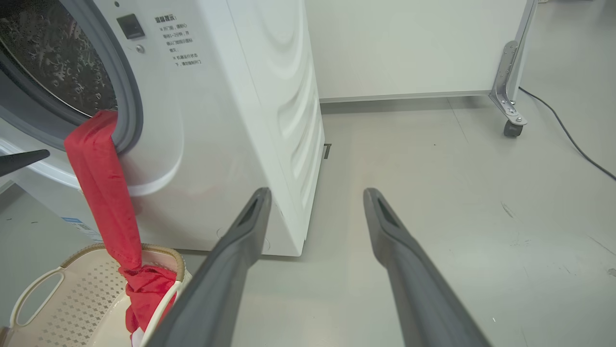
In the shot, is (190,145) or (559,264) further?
(559,264)

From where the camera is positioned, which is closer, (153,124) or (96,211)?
(153,124)

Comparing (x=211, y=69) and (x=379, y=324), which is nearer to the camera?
(x=211, y=69)

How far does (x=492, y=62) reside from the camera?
0.706 m

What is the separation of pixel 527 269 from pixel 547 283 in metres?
0.035

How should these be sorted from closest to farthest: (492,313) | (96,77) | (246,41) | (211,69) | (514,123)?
1. (211,69)
2. (246,41)
3. (492,313)
4. (96,77)
5. (514,123)

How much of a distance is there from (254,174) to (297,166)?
0.483 feet

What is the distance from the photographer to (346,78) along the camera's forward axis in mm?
816

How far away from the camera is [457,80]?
0.759 m

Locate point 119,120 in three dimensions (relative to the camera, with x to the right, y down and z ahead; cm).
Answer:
(-25.1, -7.0, 31.1)

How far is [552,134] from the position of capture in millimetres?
667

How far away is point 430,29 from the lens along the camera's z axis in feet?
2.212

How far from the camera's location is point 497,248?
459 millimetres

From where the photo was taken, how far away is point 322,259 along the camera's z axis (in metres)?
0.498

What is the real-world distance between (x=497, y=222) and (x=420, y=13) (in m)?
0.583

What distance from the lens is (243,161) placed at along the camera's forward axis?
307mm

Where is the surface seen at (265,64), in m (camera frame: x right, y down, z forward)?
(-0.054, -0.142, 0.308)

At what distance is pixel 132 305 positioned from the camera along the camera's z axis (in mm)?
401

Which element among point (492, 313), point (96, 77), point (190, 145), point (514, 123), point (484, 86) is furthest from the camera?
point (484, 86)

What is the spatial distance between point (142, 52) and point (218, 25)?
0.096 meters

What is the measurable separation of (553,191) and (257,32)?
72.0cm

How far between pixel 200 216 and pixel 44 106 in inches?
11.62

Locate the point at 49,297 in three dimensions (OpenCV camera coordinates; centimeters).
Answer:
(-45.6, 22.0, 39.2)
